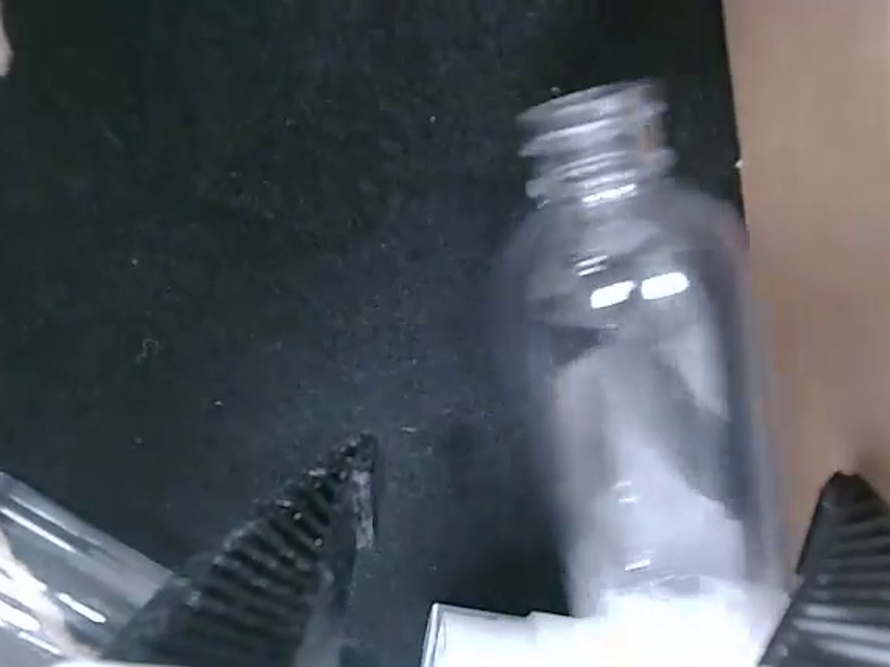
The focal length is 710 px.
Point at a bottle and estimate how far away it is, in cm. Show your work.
Position in the image: (572, 287)
Edges: (524, 411), (758, 382)
Span in the image = √((758 − 524)² + (411 − 382)²) = 236 px
Physical span ≈ 4.6 cm
Distance from the camera = focal length × physical span / span in the image = 710 × 4.6 / 236 = 13.8 cm
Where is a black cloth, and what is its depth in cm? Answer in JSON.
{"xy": [234, 214], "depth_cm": 13.3}
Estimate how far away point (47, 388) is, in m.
0.148
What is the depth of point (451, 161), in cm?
13.0
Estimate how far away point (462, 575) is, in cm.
17.1
